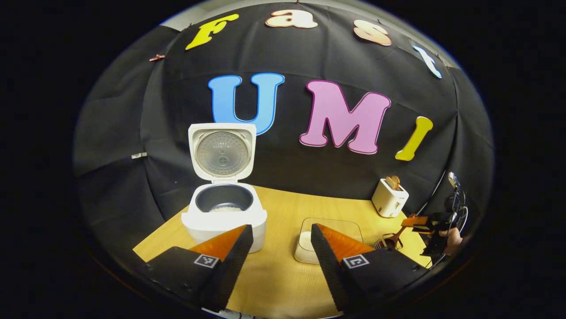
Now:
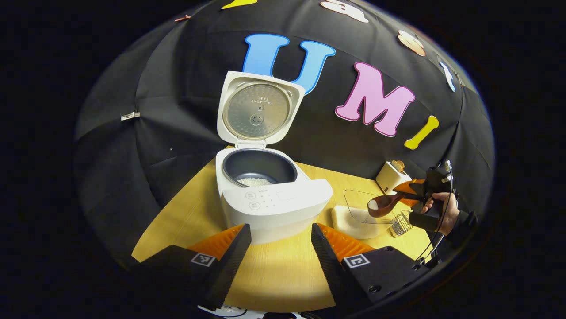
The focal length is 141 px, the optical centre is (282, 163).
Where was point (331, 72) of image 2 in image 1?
[286, 100]
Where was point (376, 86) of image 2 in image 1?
[338, 102]
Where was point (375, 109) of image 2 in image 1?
[343, 128]
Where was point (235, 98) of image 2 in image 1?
[200, 146]
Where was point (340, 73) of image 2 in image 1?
[295, 98]
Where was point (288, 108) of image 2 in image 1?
[246, 148]
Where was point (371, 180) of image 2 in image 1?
[365, 201]
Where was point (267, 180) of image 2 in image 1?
[240, 208]
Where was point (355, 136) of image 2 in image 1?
[331, 160]
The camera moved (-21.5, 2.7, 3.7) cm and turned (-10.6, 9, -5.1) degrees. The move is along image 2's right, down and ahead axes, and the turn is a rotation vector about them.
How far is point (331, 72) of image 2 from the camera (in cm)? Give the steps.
Match in image 1: (286, 100)
Lens distortion: too large to triangulate
Depth by eye ≈ 40.0 cm
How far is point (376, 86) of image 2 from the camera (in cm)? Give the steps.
Match in image 1: (338, 102)
Lens distortion: too large to triangulate
Depth by eye ≈ 39.4 cm
